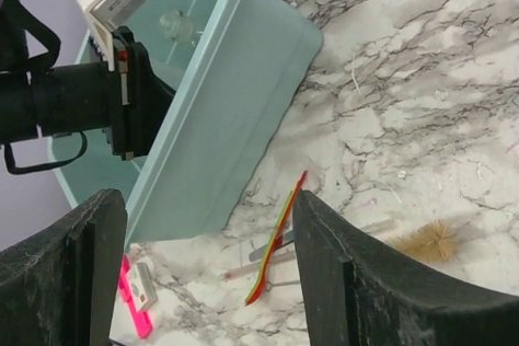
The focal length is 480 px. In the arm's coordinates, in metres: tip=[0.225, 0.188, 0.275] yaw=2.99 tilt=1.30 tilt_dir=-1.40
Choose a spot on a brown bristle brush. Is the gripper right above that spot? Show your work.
Brown bristle brush: pixel (428, 244)
Spot straight below the gripper: (512, 239)
Offset right in the image ~ -0.058 m
Offset up in the image ~ 0.000 m
Image right, in the arm's axes = (cos(yaw), sin(yaw)) = (cos(2.99), sin(2.99)) = (-0.989, 0.151)
Image up, in the arm's axes = (-sin(yaw), cos(yaw)) = (-0.151, -0.989)
Move = offset right * image right + offset up * image up = -0.058 * (-0.989, 0.151) + 0.000 * (-0.151, -0.989) = (0.057, -0.009) m
Target = tip + move = (0.225, 0.188) + (0.057, -0.009) = (0.282, 0.179) m
Distance to move = sqrt(0.057**2 + (-0.009)**2) = 0.058 m
Lined up (within 0.02 m)? 0.058 >= 0.02, so no
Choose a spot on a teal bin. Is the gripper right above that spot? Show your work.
Teal bin: pixel (232, 44)
Spot straight below the gripper: (512, 239)
Offset right in the image ~ -0.134 m
Offset up in the image ~ 0.153 m
Image right, in the arm's axes = (cos(yaw), sin(yaw)) = (cos(2.99), sin(2.99)) = (-0.989, 0.151)
Image up, in the arm's axes = (-sin(yaw), cos(yaw)) = (-0.151, -0.989)
Move = offset right * image right + offset up * image up = -0.134 * (-0.989, 0.151) + 0.153 * (-0.151, -0.989) = (0.109, -0.172) m
Target = tip + move = (0.225, 0.188) + (0.109, -0.172) = (0.334, 0.016) m
Distance to move = sqrt(0.109**2 + (-0.172)**2) = 0.204 m
Lined up (within 0.02 m)? 0.204 >= 0.02, so no
